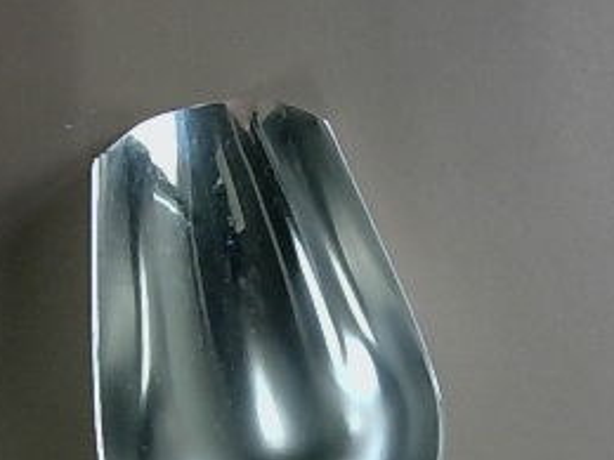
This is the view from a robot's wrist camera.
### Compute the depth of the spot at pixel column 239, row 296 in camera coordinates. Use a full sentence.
The photo places the spot at pixel column 239, row 296 at a depth of 0.322 m.

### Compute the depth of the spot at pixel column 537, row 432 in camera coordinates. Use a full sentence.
The photo places the spot at pixel column 537, row 432 at a depth of 0.353 m.

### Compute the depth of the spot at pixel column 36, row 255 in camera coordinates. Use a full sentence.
The photo places the spot at pixel column 36, row 255 at a depth of 0.336 m.

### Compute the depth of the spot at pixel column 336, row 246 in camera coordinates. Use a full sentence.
The photo places the spot at pixel column 336, row 246 at a depth of 0.318 m.

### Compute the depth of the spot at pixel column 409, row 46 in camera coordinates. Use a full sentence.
The photo places the spot at pixel column 409, row 46 at a depth of 0.343 m.

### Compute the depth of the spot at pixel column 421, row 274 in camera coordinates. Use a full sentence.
The photo places the spot at pixel column 421, row 274 at a depth of 0.347 m.

